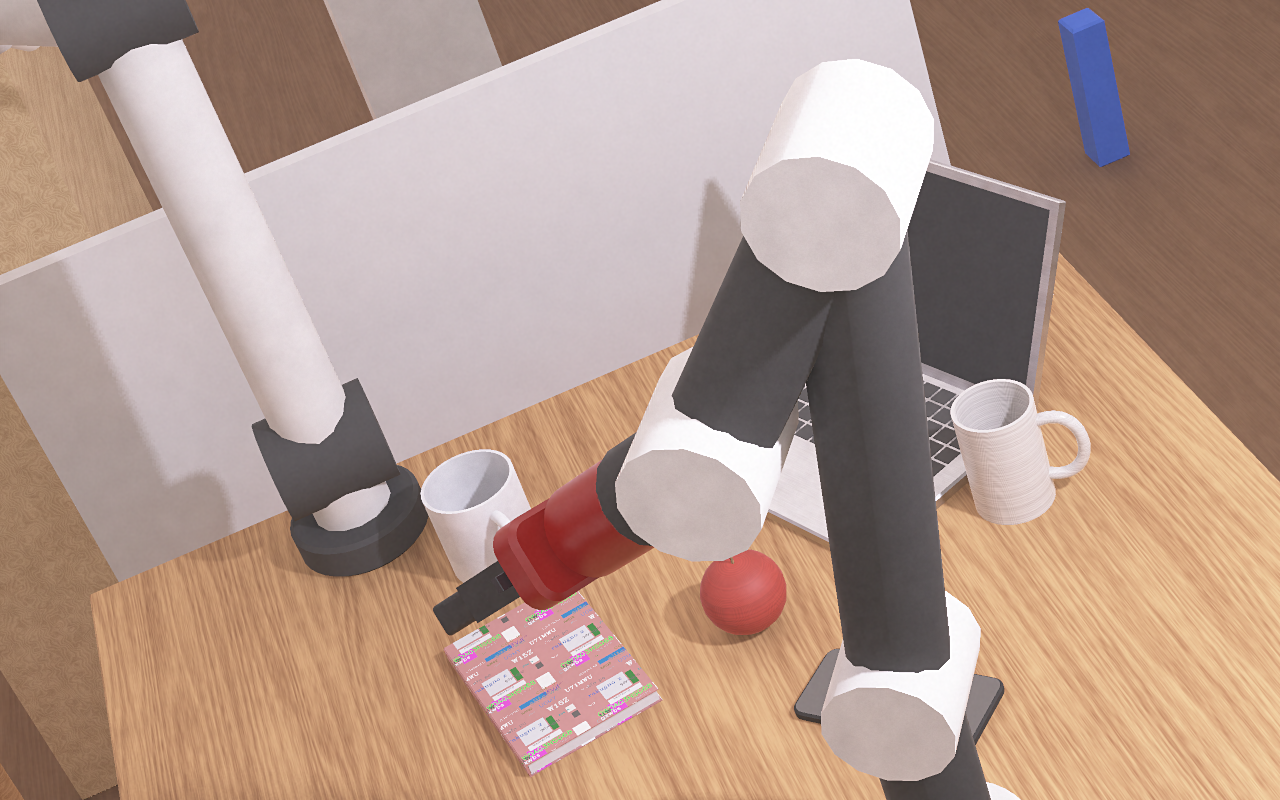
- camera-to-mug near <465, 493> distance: 2.01 m
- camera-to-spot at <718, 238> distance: 2.38 m
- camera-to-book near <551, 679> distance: 1.84 m
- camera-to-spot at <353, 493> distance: 2.02 m
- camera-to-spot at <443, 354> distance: 2.35 m
